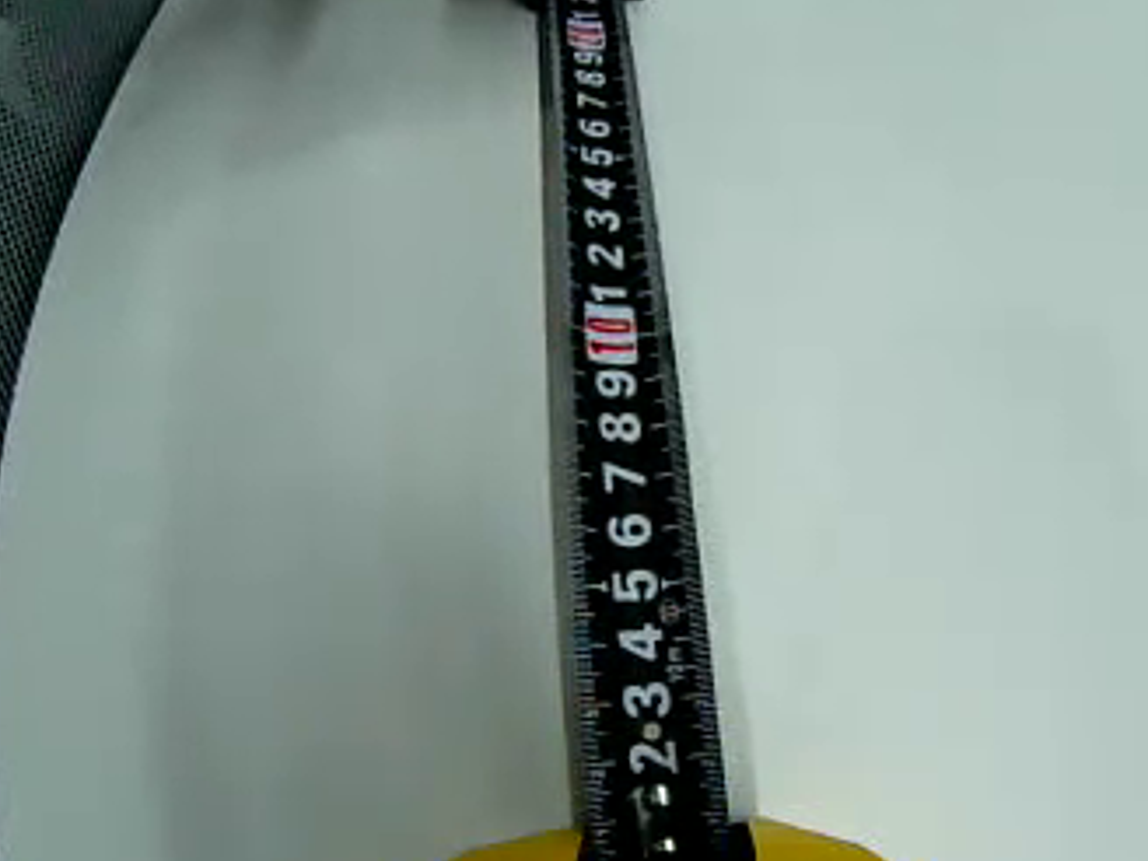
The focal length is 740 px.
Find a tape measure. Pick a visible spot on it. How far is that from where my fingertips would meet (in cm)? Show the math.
Where the fingertips would meet: at (689, 799), depth: about 12.5 cm
Tape measure: at (638, 645), depth: about 11.6 cm
Ahead = object depth - fingertip depth = 11.6 - 12.5 = -0.9 cm
Right of the fingertips: about -0.9 cm
Down from the fingertips: about -3.2 cm
Total distance = sqrt(ahead^2 + right^2 + down^2) = sqrt((-0.9)^2 + (-0.9)^2 + (-3.2)^2) = 3.4 cm
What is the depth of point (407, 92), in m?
0.185
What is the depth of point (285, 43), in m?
0.200
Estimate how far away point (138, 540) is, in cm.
14.4
